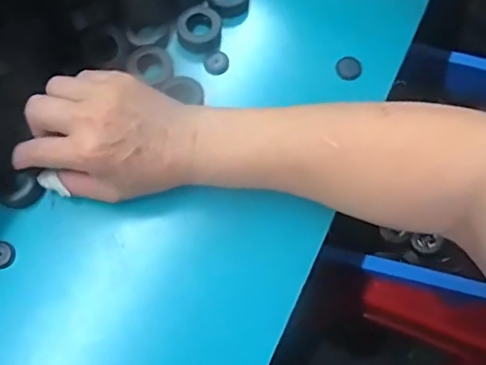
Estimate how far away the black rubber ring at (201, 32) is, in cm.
41.8
